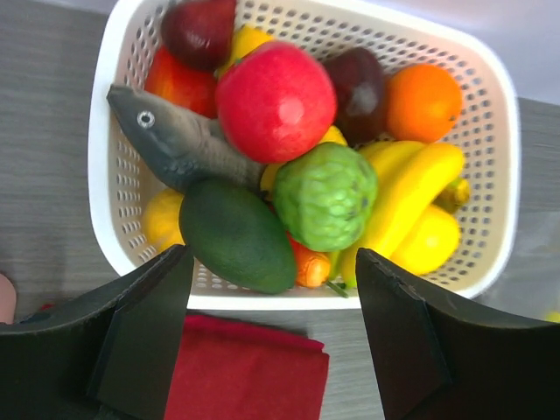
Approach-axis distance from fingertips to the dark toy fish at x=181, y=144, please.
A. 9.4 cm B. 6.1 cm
A
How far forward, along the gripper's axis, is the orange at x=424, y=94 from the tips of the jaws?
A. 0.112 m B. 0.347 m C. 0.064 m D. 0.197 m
D
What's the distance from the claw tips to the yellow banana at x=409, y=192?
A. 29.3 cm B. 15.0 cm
B
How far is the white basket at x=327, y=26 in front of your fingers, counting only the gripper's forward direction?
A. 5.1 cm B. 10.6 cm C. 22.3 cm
C
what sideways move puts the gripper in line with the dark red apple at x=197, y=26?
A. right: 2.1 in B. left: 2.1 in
B
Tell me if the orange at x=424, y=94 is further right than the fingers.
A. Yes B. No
A
